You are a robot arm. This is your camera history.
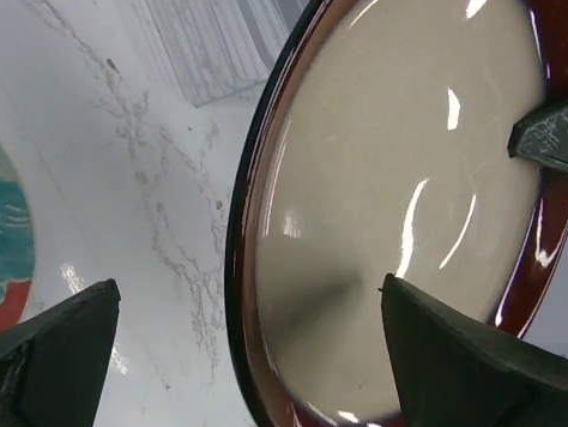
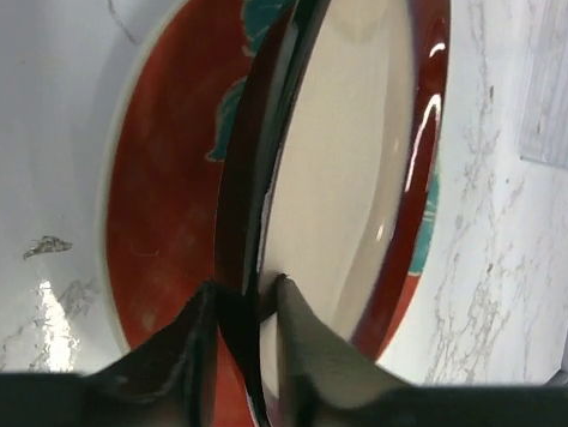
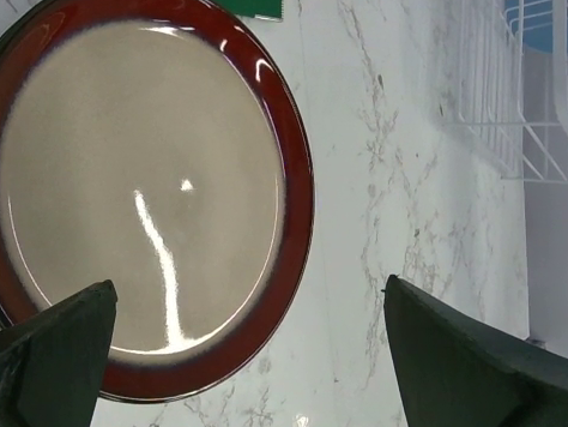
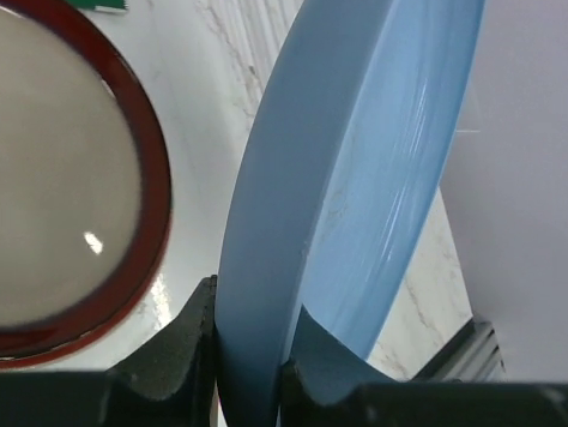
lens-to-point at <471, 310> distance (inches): 32.7
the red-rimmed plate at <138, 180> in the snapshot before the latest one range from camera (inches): 9.1
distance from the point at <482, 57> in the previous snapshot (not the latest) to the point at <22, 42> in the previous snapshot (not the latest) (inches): 24.1
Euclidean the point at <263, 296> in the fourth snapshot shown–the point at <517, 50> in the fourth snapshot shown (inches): 31.9
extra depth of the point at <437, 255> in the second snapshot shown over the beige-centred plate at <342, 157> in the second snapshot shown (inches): 7.1
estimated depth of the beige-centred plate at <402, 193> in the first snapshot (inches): 6.9
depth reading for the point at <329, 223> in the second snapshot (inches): 7.6
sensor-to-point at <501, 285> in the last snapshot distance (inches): 32.3
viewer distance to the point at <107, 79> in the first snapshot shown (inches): 15.9
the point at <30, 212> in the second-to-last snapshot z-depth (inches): 7.4
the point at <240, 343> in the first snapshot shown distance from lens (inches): 4.5
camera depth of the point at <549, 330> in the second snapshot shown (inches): 26.0
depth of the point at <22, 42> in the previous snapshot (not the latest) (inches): 6.8
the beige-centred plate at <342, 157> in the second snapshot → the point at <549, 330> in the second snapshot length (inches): 23.9
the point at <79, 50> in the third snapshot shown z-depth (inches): 7.9
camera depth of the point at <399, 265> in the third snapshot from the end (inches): 9.9
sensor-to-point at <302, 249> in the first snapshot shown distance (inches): 5.6
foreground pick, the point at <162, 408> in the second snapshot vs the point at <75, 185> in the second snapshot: point at <162, 408> in the second snapshot
